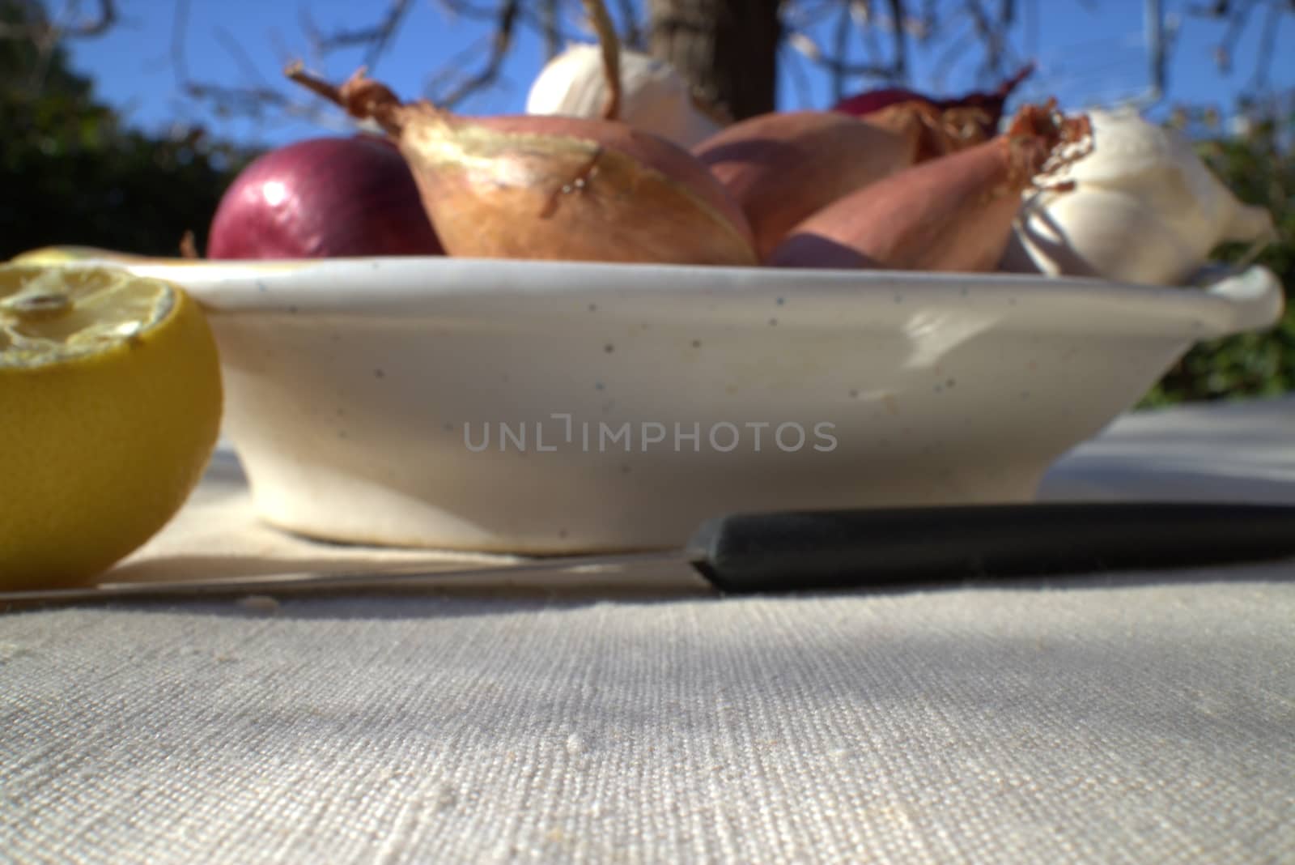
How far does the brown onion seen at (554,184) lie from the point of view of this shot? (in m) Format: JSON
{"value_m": 0.256}

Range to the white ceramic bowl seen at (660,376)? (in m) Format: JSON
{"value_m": 0.256}

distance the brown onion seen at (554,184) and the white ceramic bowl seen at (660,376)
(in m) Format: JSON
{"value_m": 0.043}

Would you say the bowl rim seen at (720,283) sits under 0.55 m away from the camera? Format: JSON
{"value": true}

